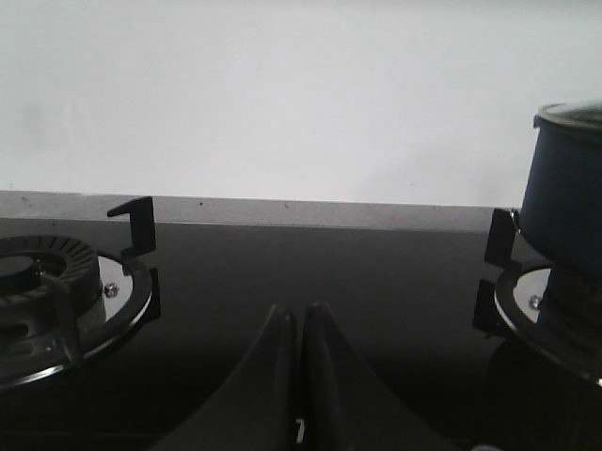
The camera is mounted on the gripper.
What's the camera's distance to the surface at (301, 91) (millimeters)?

Looks like 528 millimeters.

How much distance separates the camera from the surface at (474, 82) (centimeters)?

52.9 centimeters.

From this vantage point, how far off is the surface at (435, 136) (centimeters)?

Somewhere near 55.1 centimeters.

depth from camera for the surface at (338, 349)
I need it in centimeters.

Approximately 8.0 centimeters.

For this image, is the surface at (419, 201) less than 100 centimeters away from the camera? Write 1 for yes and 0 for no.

1

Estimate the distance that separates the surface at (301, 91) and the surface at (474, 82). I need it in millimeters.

roughly 196 millimeters

